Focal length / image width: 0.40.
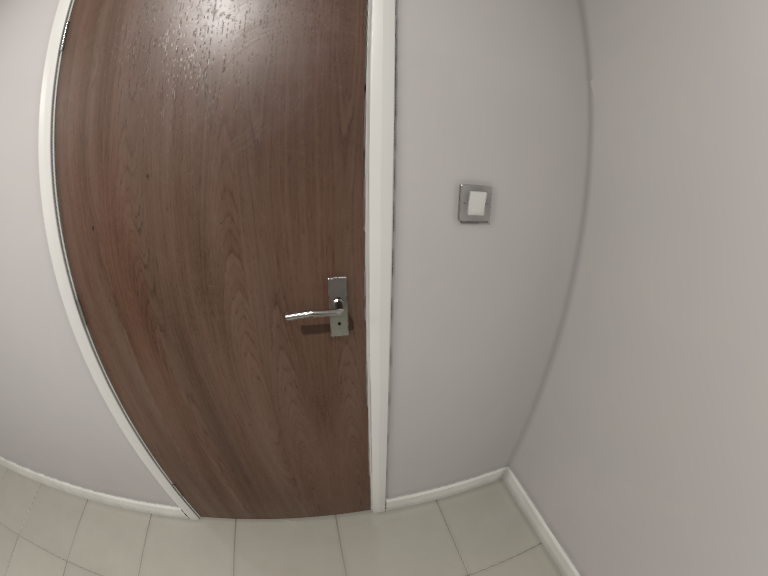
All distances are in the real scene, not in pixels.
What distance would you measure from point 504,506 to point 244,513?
44.92 inches

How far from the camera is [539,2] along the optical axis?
0.492 meters

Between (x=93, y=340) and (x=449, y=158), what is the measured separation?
41.13 inches

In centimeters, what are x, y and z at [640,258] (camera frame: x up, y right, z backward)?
(7.5, 65.2, -58.0)

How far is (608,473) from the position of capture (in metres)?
0.633

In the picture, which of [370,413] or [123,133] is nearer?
[123,133]

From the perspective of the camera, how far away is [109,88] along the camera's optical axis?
0.372m

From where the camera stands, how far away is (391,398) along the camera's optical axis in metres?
0.837

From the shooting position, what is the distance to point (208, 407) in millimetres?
717

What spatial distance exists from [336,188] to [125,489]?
1.512m

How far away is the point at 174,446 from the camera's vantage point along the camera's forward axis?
74.4 cm

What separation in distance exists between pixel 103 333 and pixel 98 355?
0.297 feet

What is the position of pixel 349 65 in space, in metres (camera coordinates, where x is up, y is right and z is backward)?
(0.453, -0.070, -0.503)

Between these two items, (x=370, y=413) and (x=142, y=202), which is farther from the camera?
(x=370, y=413)

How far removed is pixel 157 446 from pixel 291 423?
1.708ft

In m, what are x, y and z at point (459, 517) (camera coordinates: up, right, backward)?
(-0.998, 0.328, -1.036)

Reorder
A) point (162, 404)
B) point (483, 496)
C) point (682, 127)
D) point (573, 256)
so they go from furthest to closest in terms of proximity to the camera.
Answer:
1. point (483, 496)
2. point (573, 256)
3. point (162, 404)
4. point (682, 127)

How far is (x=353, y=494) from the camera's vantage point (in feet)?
3.293

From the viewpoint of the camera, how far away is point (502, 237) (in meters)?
0.726

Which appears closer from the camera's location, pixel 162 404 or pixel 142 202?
pixel 142 202

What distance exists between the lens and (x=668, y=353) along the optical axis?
497mm

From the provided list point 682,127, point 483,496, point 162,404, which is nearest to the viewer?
point 682,127

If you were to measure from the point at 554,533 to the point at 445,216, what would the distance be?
4.187 feet
